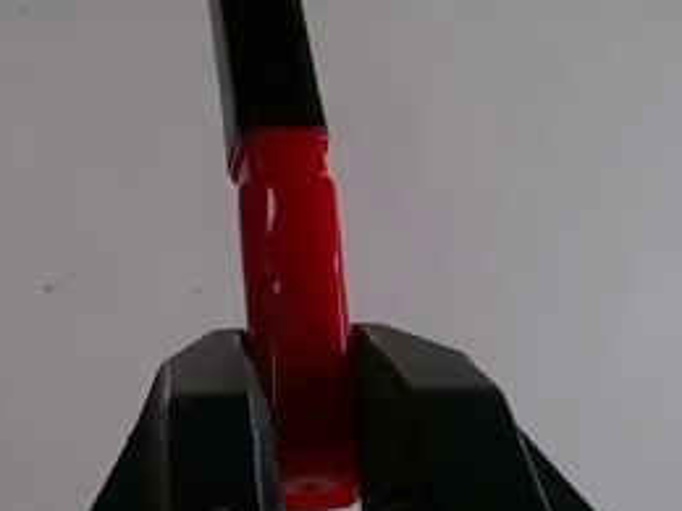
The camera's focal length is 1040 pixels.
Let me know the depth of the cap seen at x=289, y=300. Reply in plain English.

The cap seen at x=289, y=300 lies at roughly 3.9in from the camera.

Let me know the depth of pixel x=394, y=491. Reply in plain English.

Pixel x=394, y=491 lies at roughly 3.1in from the camera.

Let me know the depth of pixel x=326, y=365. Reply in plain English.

Pixel x=326, y=365 lies at roughly 3.8in from the camera.

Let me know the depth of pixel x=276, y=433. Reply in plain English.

Pixel x=276, y=433 lies at roughly 3.7in from the camera.

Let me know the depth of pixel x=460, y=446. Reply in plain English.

Pixel x=460, y=446 lies at roughly 3.0in from the camera.

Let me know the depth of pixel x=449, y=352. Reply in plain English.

Pixel x=449, y=352 lies at roughly 3.6in from the camera.

